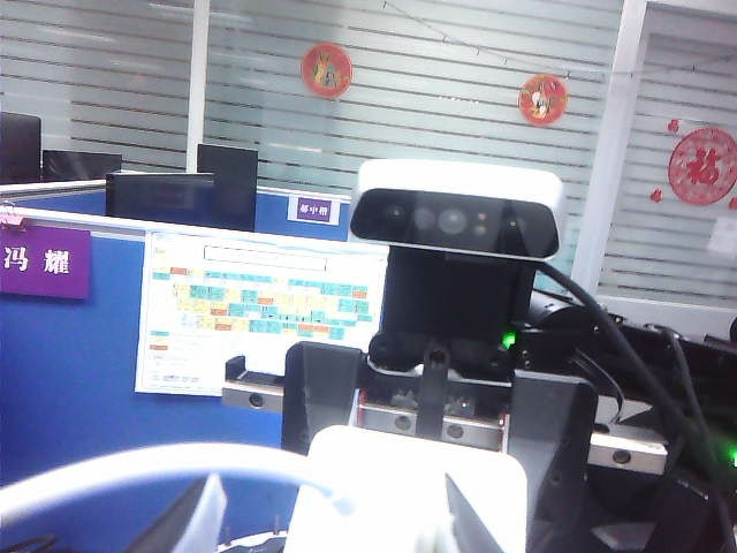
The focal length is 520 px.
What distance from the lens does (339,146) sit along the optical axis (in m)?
1.523

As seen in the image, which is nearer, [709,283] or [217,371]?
[217,371]

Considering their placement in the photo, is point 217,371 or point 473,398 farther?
point 217,371

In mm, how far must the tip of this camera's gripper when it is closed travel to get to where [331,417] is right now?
87

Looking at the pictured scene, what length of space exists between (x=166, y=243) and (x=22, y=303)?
165 mm

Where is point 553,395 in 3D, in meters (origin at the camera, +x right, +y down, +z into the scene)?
(0.054, 0.036, 0.161)

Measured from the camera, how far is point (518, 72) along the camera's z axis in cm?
149.9

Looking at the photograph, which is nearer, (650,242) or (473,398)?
(473,398)

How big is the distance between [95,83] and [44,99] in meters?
0.145

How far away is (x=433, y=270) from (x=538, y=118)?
59.27 inches

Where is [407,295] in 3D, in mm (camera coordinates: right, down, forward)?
(10, 6, 183)

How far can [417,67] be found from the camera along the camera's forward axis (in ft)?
4.849

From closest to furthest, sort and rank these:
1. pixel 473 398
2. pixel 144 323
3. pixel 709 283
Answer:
pixel 473 398 → pixel 144 323 → pixel 709 283

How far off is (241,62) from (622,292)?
4.455 ft

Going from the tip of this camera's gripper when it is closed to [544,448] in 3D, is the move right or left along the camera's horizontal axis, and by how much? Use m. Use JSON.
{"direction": "right", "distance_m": 0.061}

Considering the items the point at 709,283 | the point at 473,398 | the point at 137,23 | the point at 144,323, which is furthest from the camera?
the point at 709,283

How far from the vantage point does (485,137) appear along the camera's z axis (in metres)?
1.544

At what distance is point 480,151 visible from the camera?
5.102 ft

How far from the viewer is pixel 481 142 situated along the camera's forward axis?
1.547 meters

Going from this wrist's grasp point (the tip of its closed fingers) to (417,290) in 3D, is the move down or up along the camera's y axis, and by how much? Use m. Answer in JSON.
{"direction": "up", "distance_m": 0.033}

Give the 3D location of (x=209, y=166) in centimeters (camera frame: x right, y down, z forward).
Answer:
(-43.8, -28.8, 135.5)

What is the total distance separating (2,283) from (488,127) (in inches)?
51.08

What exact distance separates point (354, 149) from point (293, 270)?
0.996 m

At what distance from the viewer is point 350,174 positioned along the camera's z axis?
154.5 centimetres

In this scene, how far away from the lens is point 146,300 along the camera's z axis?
0.584m

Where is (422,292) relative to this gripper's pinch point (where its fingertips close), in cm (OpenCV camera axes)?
(2.4, -3.3, 8.7)

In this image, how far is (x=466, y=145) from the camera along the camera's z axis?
1.547 m
